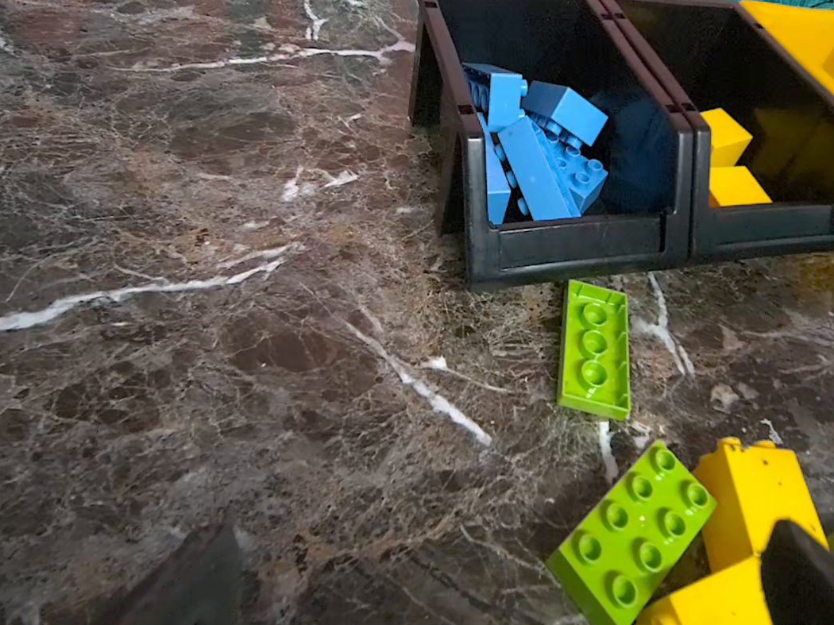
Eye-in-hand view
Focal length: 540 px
Operator: Suppose the image were accidentally flipped horizontally. Would the blue lego at [496, 87] then show up to the right or left of the yellow lego at [729, 136]?
Robot: Right.
Operator: If I tell someone to run a cable straight from the camera to one object, which needs less cable, the green brick at [613, 561] or the yellow lego at [729, 136]?
Robot: The green brick.
Operator: If someone viewed this photo upside down, would the green brick at [613, 561] look lower than the blue lego at [496, 87] to them?
Robot: No.
Operator: If you crop this photo a little at a time from the top edge, which of the yellow lego at [729, 136] or the green brick at [613, 561] gets cut off first?
Robot: The yellow lego.
Operator: Is the horizontal gap from the yellow lego at [729, 136] to the left edge bigger than half the image width?
Robot: Yes.
